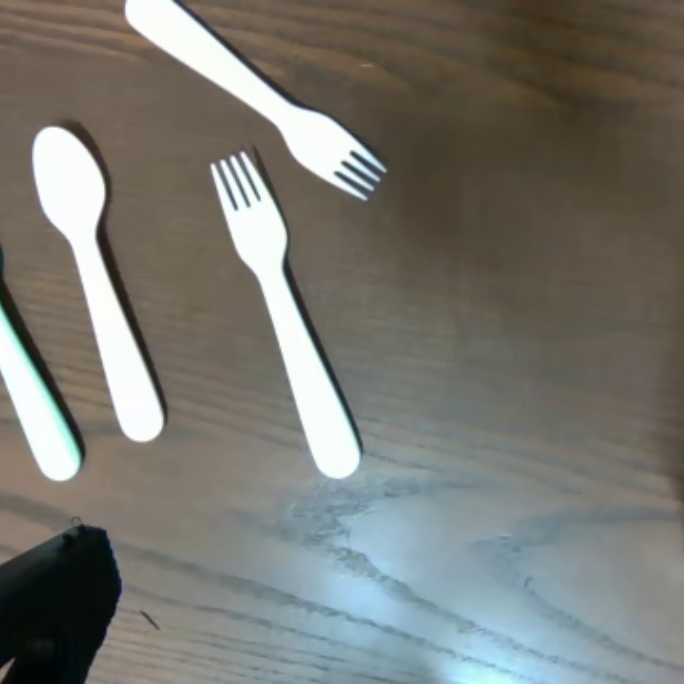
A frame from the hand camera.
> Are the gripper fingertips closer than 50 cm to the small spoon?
Yes.
